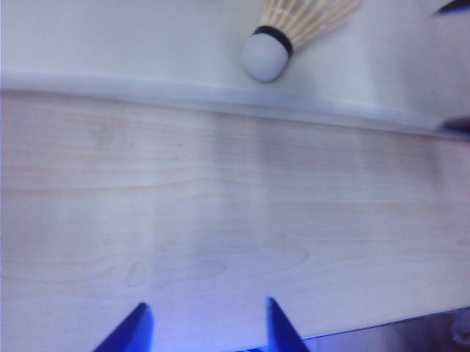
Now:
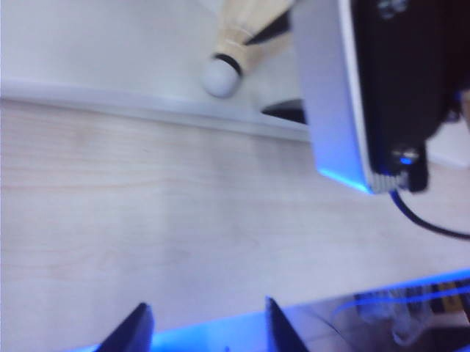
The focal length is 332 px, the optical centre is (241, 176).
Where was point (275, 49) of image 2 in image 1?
[336, 16]
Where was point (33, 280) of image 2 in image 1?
[50, 296]
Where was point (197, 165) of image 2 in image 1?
[239, 161]
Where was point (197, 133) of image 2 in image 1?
[239, 123]
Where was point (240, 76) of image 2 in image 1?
[290, 54]
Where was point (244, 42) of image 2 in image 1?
[293, 9]
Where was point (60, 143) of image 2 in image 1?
[84, 139]
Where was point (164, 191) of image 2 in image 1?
[200, 193]
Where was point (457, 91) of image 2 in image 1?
out of view
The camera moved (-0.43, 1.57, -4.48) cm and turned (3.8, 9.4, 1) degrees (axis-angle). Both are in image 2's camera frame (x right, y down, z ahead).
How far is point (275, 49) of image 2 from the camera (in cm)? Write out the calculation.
Match in image 1: (336, 16)
Lens distortion: small
With the camera's turn undone = (336, 16) rotated by (-3.8, -9.4, -1) degrees = (275, 46)
Shift in y = 46 − 49 = -3 px, too small to triangulate
Estimated depth ≈ 27.1 cm
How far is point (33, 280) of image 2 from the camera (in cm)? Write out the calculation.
Match in image 1: (50, 296)
Lens distortion: small
With the camera's turn undone = (50, 296) rotated by (-3.8, -9.4, -1) degrees = (-35, 343)
Shift in x = -35 − 33 = -68 px
Pixels from centre = -35 − 241 = -276 px
Depth = (focal length × move right − pixels from centre × move ahead) / shift = (332 × (-0.43) − (-276) × (-4.48)) / (-68) = (-142.76 − 1236.48) / (-68) = -1379.24 / (-68) = 20.3 cm
